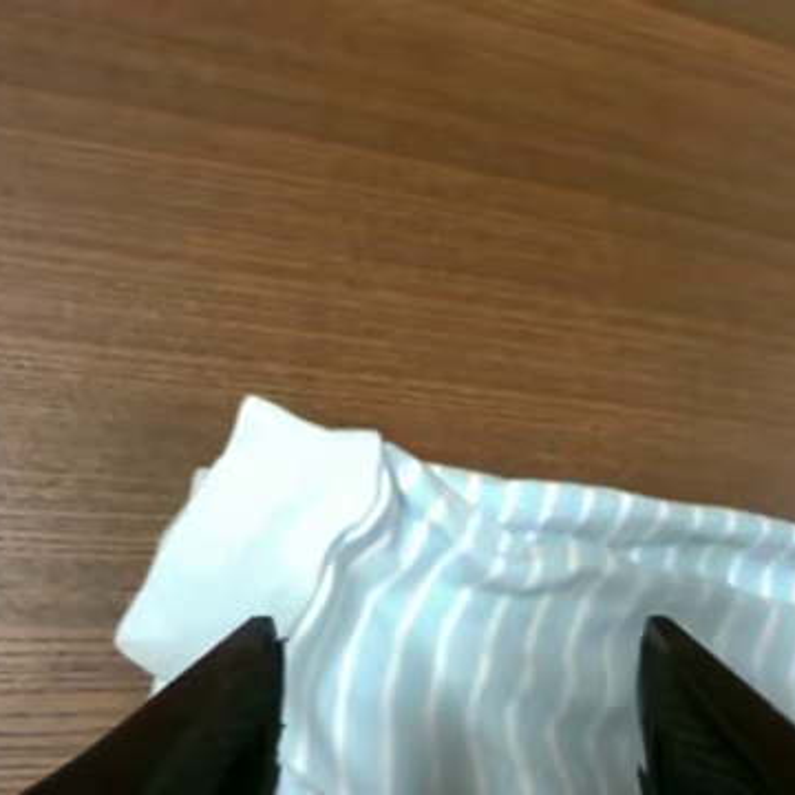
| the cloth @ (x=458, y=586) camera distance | 175 millimetres |
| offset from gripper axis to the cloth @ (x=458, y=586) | 2 millimetres to the left, then 46 millimetres down |
